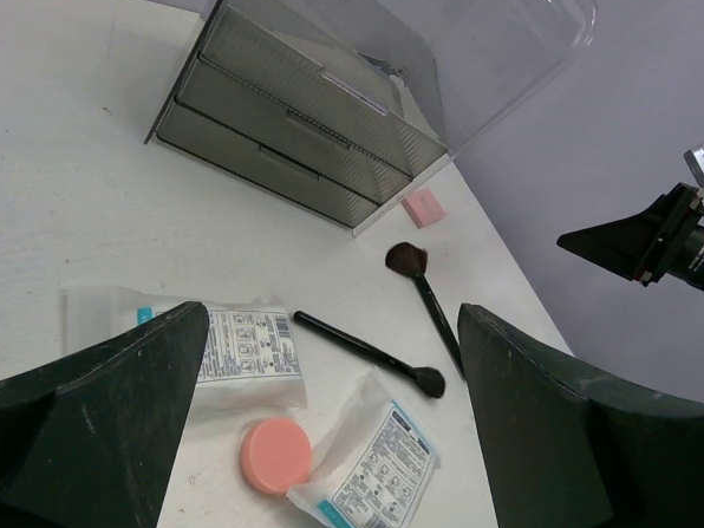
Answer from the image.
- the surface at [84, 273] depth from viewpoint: 33.8 cm.
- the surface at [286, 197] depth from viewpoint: 51.6 cm.
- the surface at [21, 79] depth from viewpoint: 38.3 cm.
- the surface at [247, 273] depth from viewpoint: 43.3 cm.
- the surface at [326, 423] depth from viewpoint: 40.7 cm.
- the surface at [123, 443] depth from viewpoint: 9.7 cm.
